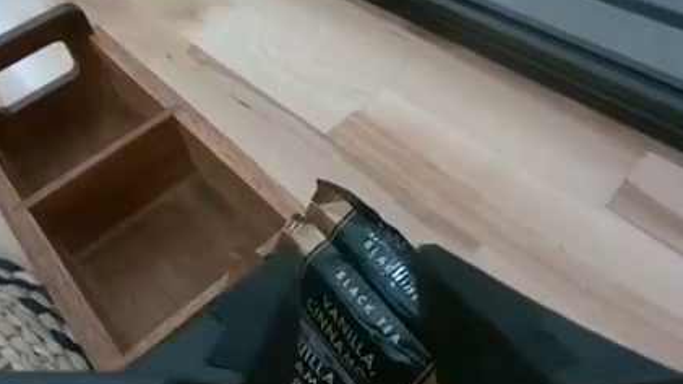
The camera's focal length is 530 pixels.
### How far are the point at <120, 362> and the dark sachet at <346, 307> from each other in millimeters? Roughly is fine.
68

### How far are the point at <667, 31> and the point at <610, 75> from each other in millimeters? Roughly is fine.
1604

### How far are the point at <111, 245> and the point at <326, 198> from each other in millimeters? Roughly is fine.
117

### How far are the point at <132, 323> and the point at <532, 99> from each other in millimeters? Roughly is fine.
205

